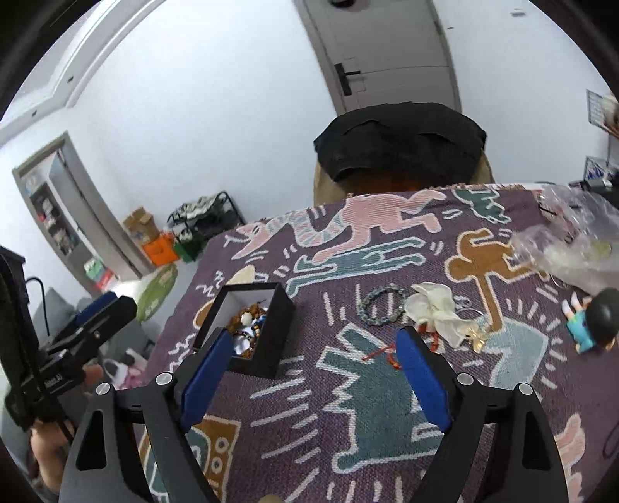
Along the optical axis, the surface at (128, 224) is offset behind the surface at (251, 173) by 0.3m.
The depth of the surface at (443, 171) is 0.5m.
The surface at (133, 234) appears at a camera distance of 2.1m.
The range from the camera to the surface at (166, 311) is 1.7m.
